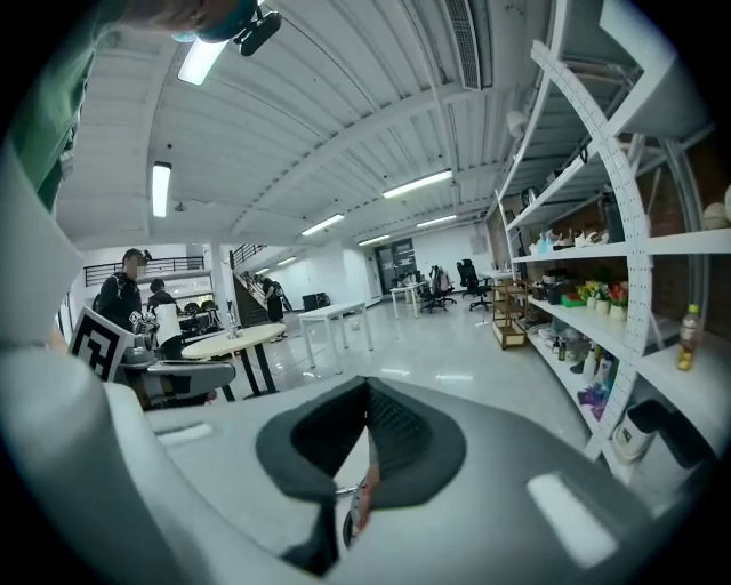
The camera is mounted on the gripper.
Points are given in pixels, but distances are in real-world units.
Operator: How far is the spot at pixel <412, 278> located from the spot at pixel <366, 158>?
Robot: 324.6 centimeters.
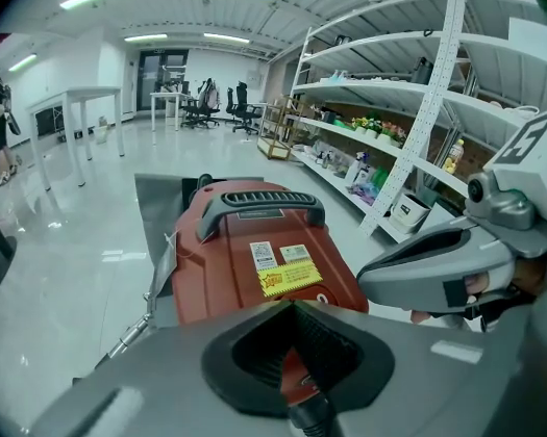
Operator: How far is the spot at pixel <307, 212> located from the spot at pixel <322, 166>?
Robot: 147.4 centimeters.
